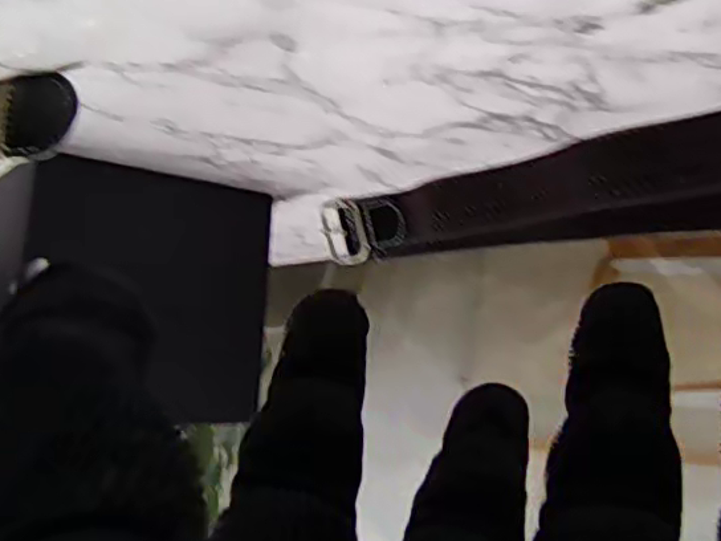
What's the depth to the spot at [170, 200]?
It's about 17.3 in away.
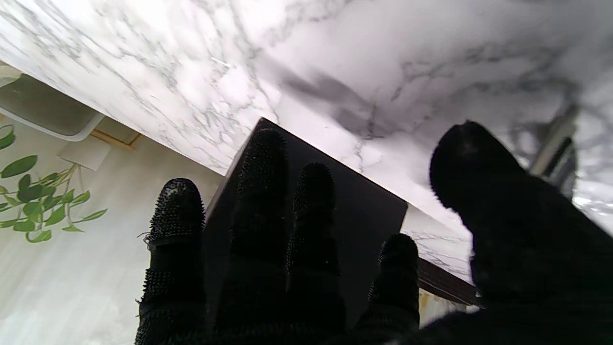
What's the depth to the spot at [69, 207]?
It's about 18.8 in away.
